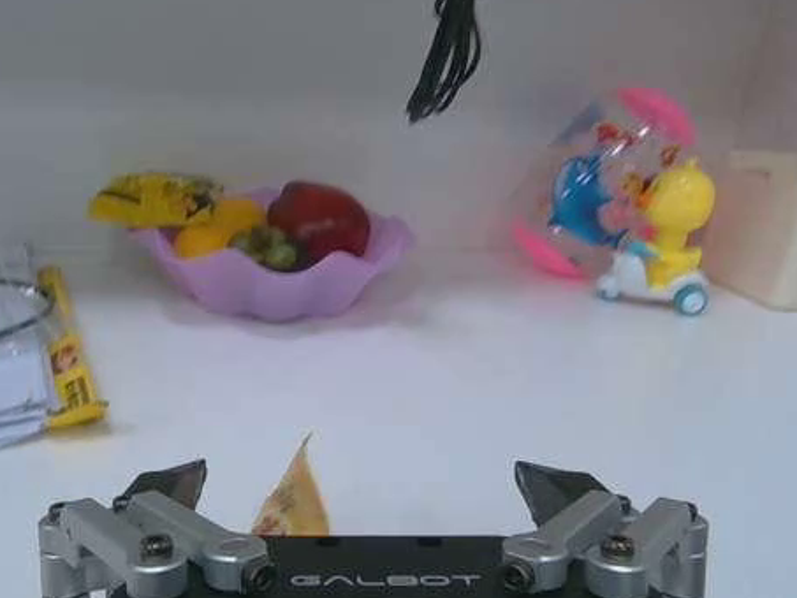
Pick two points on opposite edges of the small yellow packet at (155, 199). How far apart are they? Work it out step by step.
True span ≈ 9.1 cm
Edge pixels: (92, 199), (217, 199)
Span in pixels = 217 - 92 = 125 px
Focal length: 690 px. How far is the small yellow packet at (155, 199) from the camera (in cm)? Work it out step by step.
Depth = focal length · true span / span in pixels = 690 · 9.1 / 125 = 50.2 cm
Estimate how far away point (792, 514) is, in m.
0.327
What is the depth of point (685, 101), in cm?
71.3
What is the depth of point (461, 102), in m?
0.653
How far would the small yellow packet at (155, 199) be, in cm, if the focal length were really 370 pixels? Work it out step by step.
Depth = focal length · true span / span in pixels = 370 · 9.1 / 125 = 26.9 cm
